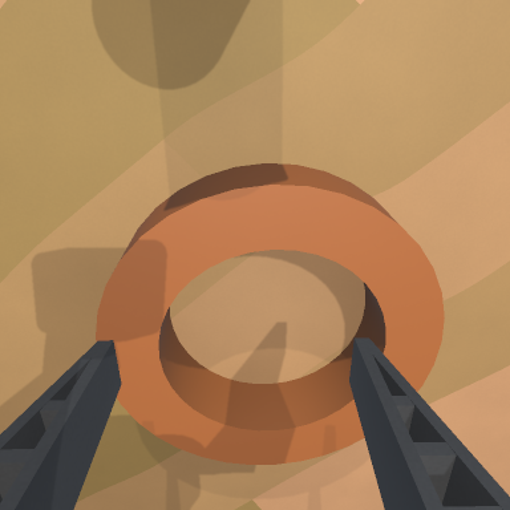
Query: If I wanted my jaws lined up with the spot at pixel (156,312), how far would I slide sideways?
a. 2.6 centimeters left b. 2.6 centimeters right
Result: a
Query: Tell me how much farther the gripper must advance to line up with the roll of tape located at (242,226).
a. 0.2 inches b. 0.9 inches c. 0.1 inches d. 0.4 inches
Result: b
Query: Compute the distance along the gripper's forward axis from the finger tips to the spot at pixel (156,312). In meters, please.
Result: 0.022 meters
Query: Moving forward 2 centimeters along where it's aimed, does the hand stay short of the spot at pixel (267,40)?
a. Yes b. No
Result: a
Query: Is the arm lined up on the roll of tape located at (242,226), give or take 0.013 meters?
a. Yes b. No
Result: b
